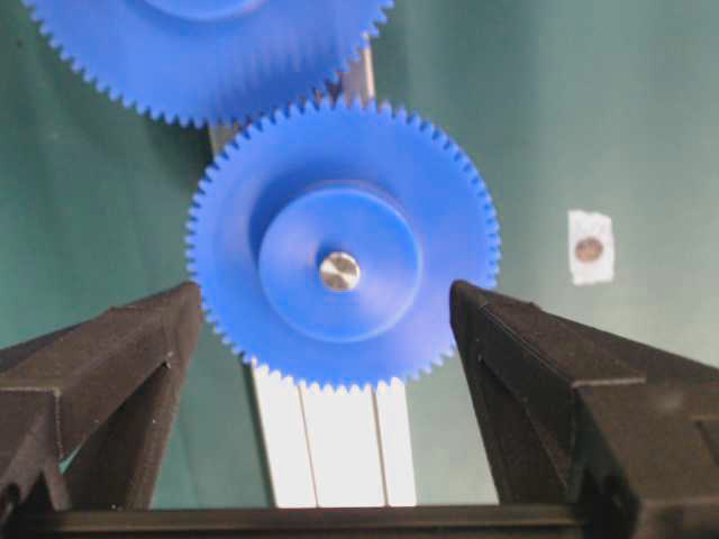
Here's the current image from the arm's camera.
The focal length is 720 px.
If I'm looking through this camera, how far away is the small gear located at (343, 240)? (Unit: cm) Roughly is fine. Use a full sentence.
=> The depth of the small gear located at (343, 240) is 17 cm.
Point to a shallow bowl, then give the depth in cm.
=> I can't tell, because I don't see any shallow bowl.
